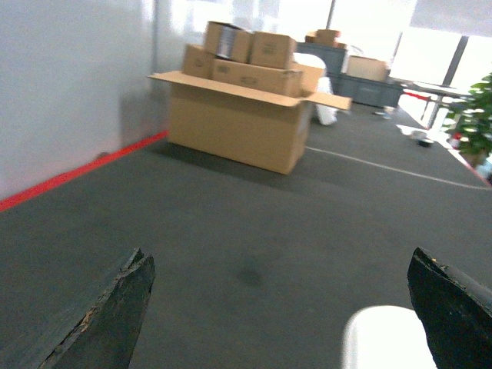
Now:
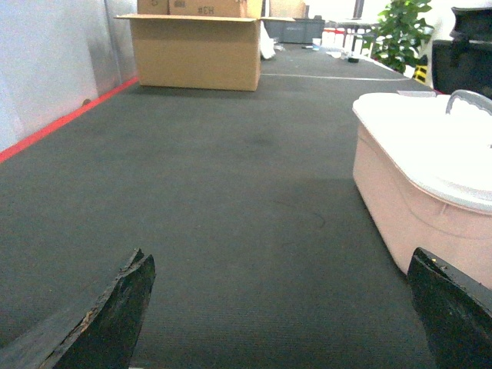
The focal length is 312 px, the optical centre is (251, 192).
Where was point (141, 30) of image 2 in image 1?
[180, 90]
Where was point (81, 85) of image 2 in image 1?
[99, 137]
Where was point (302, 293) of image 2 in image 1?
out of view
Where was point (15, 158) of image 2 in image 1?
out of view
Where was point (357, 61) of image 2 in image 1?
[430, 145]
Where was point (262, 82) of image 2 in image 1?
[302, 161]
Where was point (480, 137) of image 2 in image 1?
out of view
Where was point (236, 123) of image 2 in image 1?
[237, 228]
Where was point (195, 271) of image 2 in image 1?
out of view
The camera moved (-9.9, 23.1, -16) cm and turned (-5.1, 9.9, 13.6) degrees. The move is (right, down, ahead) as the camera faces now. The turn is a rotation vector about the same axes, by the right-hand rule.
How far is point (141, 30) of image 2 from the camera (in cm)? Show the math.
Match in image 1: (180, 90)
Lens distortion: small
Without the rotation = (180, 90) rotated by (5.1, -9.9, -13.6) degrees = (89, 79)
Parallax in x = 89 - 141 = -52 px
Pixels from centre = 89 - 251 = -162 px
Depth = (focal length · move right - pixels from centre · move ahead) / parallax = (312 · (-9.9) - (-162) · (-16)) / (-52) = (-3088.8 - 2592) / (-52) = -5680.8 / (-52) = 109.2 cm
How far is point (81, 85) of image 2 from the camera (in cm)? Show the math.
Match in image 1: (99, 137)
Lens distortion: small
Without the rotation = (99, 137) rotated by (5.1, -9.9, -13.6) degrees = (9, 150)
Parallax in x = 9 - 81 = -72 px
Pixels from centre = 9 - 251 = -242 px
Depth = (focal length · move right - pixels from centre · move ahead) / parallax = (312 · (-9.9) - (-242) · (-16)) / (-72) = (-3088.8 - 3872) / (-72) = -6960.8 / (-72) = 96.7 cm
